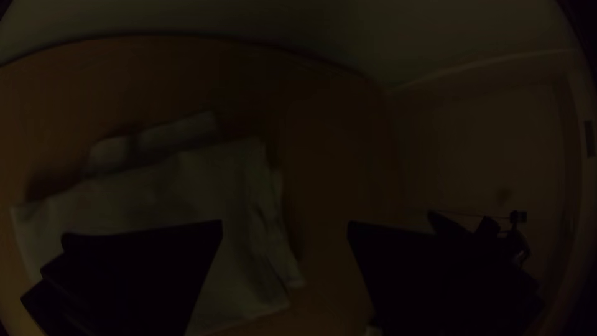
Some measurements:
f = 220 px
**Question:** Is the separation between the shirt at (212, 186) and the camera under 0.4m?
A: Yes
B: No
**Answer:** A: Yes

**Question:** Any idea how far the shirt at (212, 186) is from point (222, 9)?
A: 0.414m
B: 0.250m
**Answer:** B: 0.250m

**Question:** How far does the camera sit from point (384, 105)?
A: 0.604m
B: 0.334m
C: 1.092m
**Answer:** A: 0.604m

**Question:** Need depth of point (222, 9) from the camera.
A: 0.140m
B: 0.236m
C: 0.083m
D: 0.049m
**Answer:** B: 0.236m

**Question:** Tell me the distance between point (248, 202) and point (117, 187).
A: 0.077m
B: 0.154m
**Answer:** B: 0.154m

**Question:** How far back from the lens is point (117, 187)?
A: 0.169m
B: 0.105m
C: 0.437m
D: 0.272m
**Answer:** A: 0.169m

